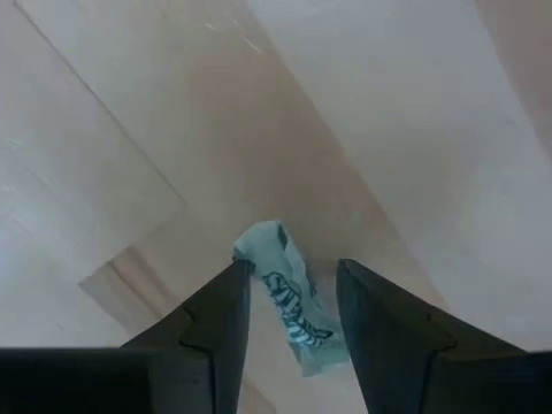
1. which is deeper point 70,275 or point 366,344
Point 70,275.
2. Tell me the distance from the viewpoint to point 131,156. Measure in cm.
10.0 cm.
3. Which is nearer to us in this shot, point 337,384 or point 21,166?
Point 21,166.
4. Range to point 177,312 (cm)?
7.1 cm.
5. What's the z-distance of point 129,116 from the camera (cm)?
9.6 cm.
6. If you measured straight from point 70,275 to point 366,344 with a ruler, what would you get (cm)?
8.8 cm.
7. How far is point 337,384 located from point 21,166 (cm)?
12.1 cm.
